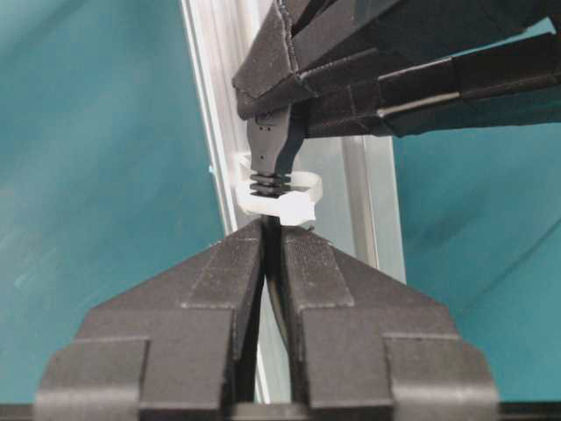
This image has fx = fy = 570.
Q: How far back from the lens is the surface at 239,276? Give it in m.
A: 0.106 m
Q: Would you say the surface at 334,391 is behind the surface at 67,281, depth-wise, from the camera's view? (yes/no)
A: No
Q: With the surface at 124,335 as zero, what's the depth of the surface at 234,220? Give it in m.
A: 0.122 m
Q: Give me the depth of the surface at 186,220. Give it in m.
A: 0.211 m
Q: Distance of the surface at 351,359 from the lens? Give it in m.
A: 0.074 m
